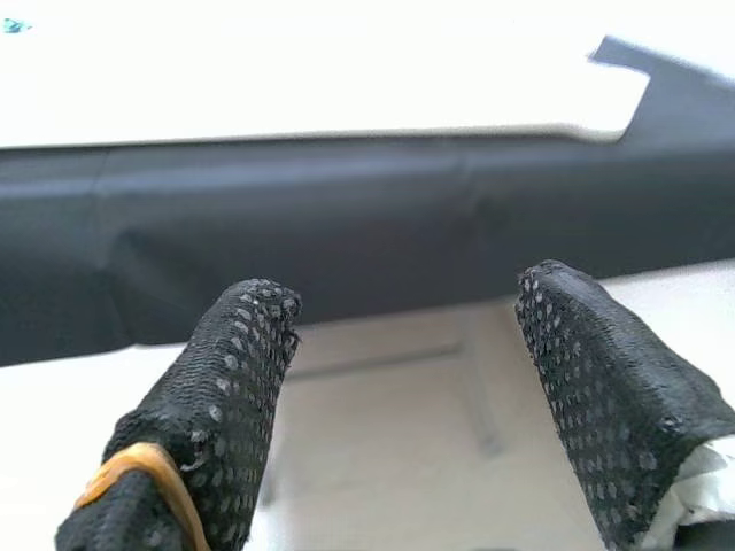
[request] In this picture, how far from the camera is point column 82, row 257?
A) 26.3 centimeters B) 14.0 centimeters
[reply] A) 26.3 centimeters
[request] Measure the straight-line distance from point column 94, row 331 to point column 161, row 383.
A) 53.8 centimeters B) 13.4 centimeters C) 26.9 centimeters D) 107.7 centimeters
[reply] C) 26.9 centimeters
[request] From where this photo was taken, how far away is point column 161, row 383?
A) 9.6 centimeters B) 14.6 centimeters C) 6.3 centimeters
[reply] C) 6.3 centimeters
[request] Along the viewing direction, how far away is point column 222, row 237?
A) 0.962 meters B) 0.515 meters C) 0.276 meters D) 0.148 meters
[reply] C) 0.276 meters
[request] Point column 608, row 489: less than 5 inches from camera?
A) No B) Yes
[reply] B) Yes
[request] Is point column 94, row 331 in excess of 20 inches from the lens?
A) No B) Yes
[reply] A) No
